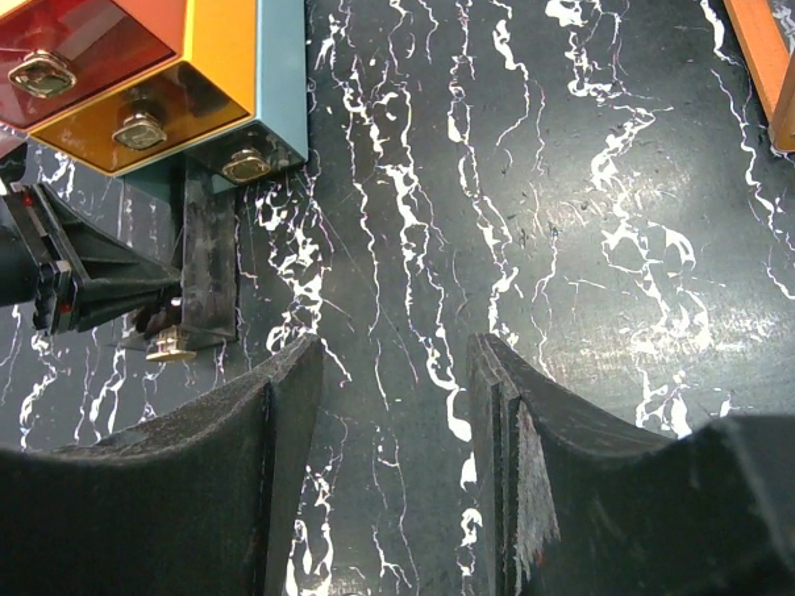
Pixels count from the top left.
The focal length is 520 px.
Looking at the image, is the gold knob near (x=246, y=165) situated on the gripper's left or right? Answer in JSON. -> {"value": "left"}
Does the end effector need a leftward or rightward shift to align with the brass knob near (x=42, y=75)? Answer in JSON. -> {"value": "left"}
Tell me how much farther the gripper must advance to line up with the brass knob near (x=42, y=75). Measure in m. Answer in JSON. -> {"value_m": 0.239}
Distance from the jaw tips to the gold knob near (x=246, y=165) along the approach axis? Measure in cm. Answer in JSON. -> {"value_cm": 28.2}
